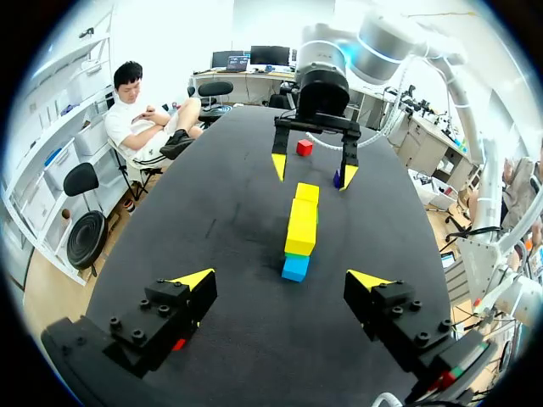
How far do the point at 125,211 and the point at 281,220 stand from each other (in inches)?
59.76

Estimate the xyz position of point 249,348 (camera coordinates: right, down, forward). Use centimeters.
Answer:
(-3.8, 18.0, 17.2)

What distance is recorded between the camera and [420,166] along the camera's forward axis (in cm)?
153.7

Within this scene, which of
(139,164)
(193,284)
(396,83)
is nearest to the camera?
(193,284)

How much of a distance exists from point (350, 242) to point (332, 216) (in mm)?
62

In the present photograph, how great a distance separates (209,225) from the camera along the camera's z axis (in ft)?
0.953

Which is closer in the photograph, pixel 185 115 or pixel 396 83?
pixel 185 115

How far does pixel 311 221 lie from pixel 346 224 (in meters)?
0.146

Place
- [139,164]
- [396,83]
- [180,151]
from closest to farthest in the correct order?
[180,151] → [139,164] → [396,83]

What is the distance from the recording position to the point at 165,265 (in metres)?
0.229

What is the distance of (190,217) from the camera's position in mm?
296

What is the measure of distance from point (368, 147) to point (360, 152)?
78 mm

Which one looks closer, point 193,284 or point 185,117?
point 193,284

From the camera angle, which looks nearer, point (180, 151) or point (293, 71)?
point (180, 151)

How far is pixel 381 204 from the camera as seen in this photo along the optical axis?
0.366 meters

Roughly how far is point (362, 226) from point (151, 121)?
141.4 centimetres

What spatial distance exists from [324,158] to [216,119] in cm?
110.5

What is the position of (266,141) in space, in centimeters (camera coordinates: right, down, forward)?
(-3.7, -19.1, 49.1)

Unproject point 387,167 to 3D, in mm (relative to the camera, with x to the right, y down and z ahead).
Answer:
(340, -126, 481)

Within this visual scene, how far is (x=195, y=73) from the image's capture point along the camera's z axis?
6.367 ft

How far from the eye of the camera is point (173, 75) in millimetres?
1585

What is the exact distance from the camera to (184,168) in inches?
15.10

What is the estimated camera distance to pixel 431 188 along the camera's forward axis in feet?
4.740
